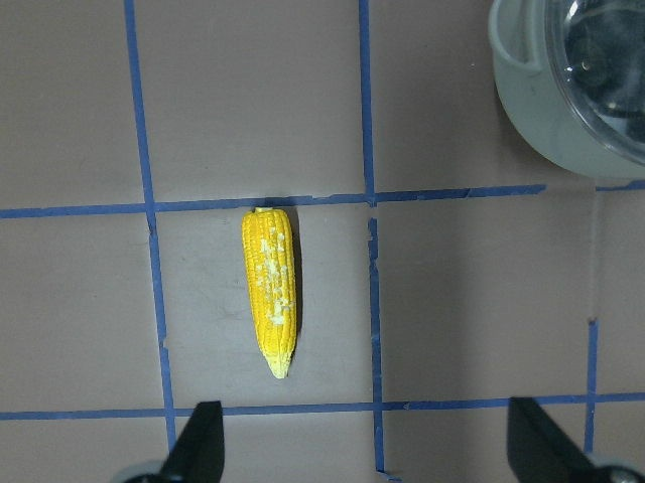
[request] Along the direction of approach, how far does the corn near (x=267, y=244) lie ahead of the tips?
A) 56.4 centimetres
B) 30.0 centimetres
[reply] B
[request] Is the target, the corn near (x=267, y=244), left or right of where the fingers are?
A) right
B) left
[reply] B
